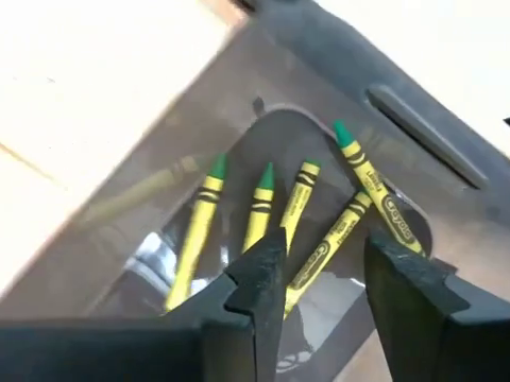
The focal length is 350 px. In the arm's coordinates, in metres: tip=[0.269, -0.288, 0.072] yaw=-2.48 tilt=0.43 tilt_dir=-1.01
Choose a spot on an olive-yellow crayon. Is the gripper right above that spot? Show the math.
Olive-yellow crayon: pixel (369, 176)
Spot straight below the gripper: (313, 232)
Offset right in the image ≈ 0.028 m
Offset up in the image ≈ 0.030 m
Image right, in the arm's axes = (cos(yaw), sin(yaw)) = (cos(-2.48), sin(-2.48)) = (-0.789, -0.614)
Image up, in the arm's axes = (-sin(yaw), cos(yaw)) = (0.614, -0.789)
Move = offset right · image right + offset up · image up = 0.028 · (-0.789, -0.614) + 0.030 · (0.614, -0.789) = (-0.004, -0.041) m
Target = tip + move = (0.269, -0.288) + (-0.004, -0.041) = (0.265, -0.329) m
Distance to move = √((-0.004)² + (-0.041)²) = 0.041 m
Lined up (within 0.02 m)? 0.041 ≥ 0.02, so no
